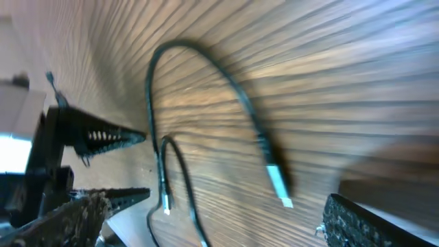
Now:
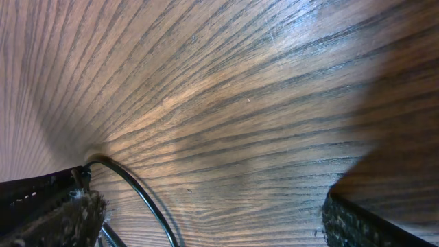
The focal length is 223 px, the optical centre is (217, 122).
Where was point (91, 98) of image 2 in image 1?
[226, 12]
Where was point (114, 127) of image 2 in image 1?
[249, 61]
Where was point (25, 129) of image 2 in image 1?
[108, 47]
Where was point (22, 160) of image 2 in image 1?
[96, 83]
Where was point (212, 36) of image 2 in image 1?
out of view
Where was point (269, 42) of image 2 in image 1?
out of view
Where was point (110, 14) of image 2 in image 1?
out of view
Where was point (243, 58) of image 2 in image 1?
out of view
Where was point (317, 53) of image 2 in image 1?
out of view
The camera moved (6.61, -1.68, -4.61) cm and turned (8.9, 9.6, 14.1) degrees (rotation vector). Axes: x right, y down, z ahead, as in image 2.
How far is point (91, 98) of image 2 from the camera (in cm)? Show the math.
Match in image 1: (226, 12)
Lens distortion: small
Without the rotation = (226, 12) rotated by (-8.9, -9.6, -14.1) degrees = (167, 56)
Parallax in x = 167 - 91 = 76 px
Pixels from centre = 167 - 217 = -50 px
Depth = (focal length * move right - pixels from centre * move ahead) / parallax = (223 * 6.61 - (-50) * (-4.61)) / 76 = (1474.03 - 230.5) / 76 = 1243.53 / 76 = 16.4 cm
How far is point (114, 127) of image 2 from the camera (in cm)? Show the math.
Match in image 1: (249, 61)
Lens distortion: small
Without the rotation = (249, 61) rotated by (-8.9, -9.6, -14.1) degrees = (200, 96)
Parallax in x = 200 - 114 = 86 px
Pixels from centre = 200 - 217 = -17 px
Depth = (focal length * move right - pixels from centre * move ahead) / parallax = (223 * 6.61 - (-17) * (-4.61)) / 86 = (1474.03 - 78.37) / 86 = 1395.66 / 86 = 16.2 cm
